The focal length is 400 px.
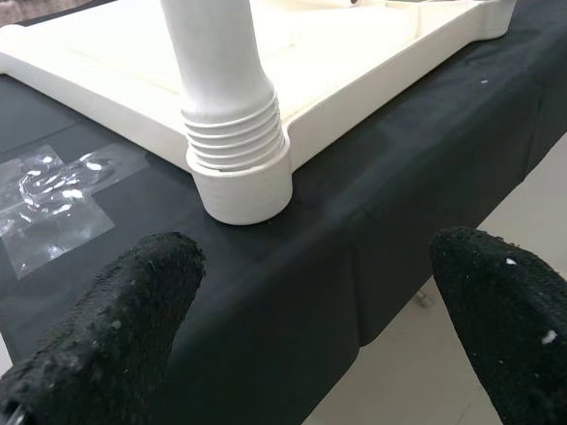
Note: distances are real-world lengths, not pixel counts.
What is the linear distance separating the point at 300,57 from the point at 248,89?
0.234 metres

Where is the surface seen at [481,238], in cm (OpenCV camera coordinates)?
(4.5, 0.6, 8.8)

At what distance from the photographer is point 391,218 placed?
236 mm

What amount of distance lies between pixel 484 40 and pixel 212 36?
1.080 feet

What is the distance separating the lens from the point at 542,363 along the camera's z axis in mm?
64

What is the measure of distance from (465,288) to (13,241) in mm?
250

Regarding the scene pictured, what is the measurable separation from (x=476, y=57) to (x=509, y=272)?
346 millimetres

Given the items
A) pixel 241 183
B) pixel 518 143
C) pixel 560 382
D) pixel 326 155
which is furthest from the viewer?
pixel 518 143

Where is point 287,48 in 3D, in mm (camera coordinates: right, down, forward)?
(5, -175, 418)

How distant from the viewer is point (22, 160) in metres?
0.314

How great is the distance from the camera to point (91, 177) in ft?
0.917

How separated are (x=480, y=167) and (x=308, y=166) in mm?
140

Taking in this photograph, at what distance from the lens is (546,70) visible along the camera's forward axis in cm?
33.7

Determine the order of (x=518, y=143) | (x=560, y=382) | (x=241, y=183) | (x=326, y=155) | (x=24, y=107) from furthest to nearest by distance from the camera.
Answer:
1. (x=24, y=107)
2. (x=518, y=143)
3. (x=326, y=155)
4. (x=241, y=183)
5. (x=560, y=382)

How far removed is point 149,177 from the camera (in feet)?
0.883

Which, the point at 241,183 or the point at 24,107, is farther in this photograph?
the point at 24,107

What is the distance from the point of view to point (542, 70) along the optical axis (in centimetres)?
33.4

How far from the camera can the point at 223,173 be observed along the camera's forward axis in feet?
0.658

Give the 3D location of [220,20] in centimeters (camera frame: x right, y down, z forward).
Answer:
(-2.6, -7.9, 16.0)

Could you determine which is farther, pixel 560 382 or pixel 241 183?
pixel 241 183

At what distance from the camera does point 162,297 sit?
0.260 ft

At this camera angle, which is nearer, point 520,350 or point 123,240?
point 520,350

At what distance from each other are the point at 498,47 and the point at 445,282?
35.6cm
